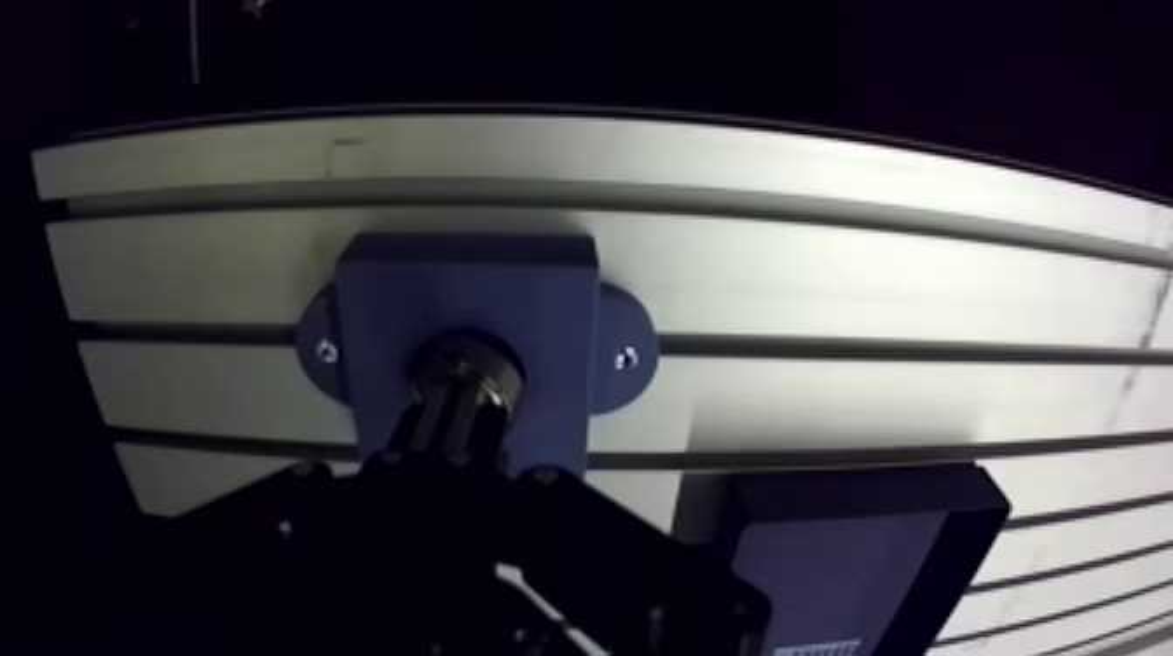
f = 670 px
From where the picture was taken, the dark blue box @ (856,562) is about 10.9 inches away.
